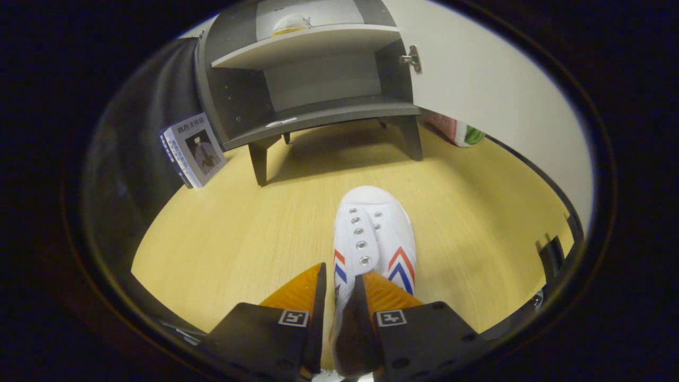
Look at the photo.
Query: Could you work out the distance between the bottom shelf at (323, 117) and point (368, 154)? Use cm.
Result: 18.0cm
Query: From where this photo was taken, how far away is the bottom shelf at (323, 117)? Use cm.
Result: 23.6cm
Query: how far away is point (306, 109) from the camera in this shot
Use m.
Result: 0.338m
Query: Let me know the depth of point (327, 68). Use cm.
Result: 37.2cm
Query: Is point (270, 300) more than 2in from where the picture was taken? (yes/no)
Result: Yes
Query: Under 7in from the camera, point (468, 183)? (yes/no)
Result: No
